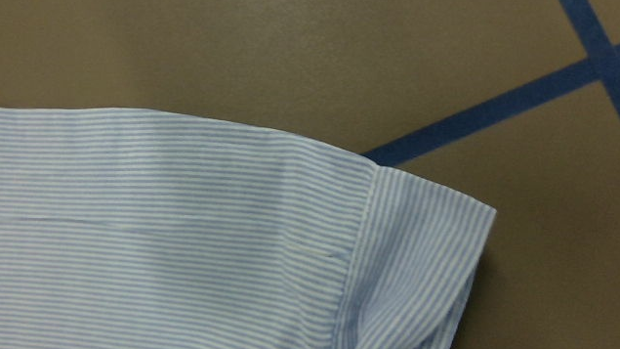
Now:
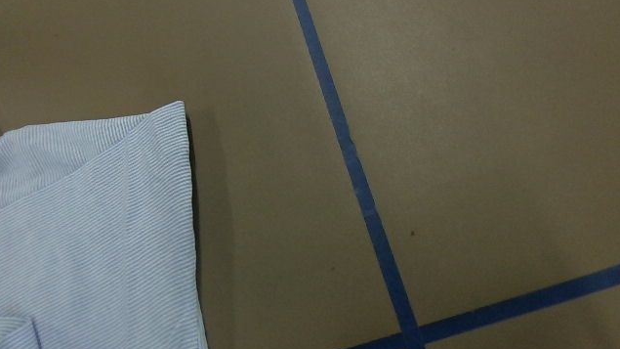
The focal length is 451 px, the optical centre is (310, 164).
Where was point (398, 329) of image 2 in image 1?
out of view
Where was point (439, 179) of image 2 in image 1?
out of view
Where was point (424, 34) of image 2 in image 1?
out of view
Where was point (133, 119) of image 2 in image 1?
out of view
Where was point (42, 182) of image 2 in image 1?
out of view
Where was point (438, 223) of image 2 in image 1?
out of view
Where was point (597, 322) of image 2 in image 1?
out of view
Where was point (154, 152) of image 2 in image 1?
out of view
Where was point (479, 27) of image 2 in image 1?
out of view
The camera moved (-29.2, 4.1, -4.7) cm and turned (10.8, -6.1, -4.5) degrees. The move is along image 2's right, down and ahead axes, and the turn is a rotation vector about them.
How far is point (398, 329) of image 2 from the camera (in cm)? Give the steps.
Same point in image 1: out of view, so can't triangulate
Depth by eye ≈ 26.5 cm
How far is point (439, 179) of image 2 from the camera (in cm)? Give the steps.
Same point in image 1: out of view, so can't triangulate
Depth by eye ≈ 28.6 cm
